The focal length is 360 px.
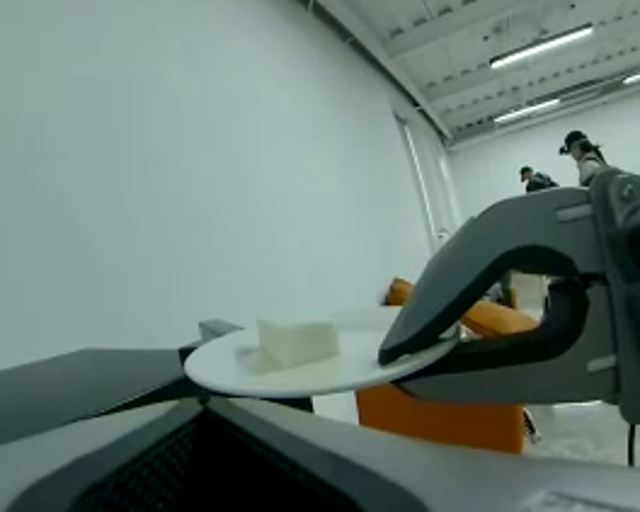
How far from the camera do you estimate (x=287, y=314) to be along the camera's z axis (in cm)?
125.8

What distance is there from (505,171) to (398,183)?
3.940m

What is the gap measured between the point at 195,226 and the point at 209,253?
0.085 meters

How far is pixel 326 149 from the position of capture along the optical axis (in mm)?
1841

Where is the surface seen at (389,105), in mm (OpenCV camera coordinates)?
(685, -1359, 3360)

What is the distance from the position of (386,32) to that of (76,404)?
11.762ft

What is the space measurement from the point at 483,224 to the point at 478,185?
6.558 metres

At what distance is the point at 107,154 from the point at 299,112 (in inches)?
44.34

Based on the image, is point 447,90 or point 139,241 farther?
point 447,90

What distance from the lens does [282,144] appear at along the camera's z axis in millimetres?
1456

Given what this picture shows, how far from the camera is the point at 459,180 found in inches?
246.77

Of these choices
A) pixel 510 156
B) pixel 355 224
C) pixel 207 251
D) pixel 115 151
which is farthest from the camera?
pixel 510 156

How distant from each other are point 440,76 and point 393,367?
15.965 ft

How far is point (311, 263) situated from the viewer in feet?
4.828

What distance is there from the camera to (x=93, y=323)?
62.4 cm

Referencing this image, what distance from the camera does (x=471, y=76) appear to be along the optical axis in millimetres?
4314

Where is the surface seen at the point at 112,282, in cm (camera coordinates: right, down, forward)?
(-42.5, 6.3, 68.0)

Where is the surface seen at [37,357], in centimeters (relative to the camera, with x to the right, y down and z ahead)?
(-47.9, 19.6, 50.4)

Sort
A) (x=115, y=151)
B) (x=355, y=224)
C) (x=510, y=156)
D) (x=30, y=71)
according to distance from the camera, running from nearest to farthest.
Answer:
(x=30, y=71) → (x=115, y=151) → (x=355, y=224) → (x=510, y=156)

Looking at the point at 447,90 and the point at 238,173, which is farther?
the point at 447,90

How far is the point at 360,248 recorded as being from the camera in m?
1.958

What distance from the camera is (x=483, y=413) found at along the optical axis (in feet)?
4.651

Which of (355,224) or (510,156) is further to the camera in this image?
(510,156)
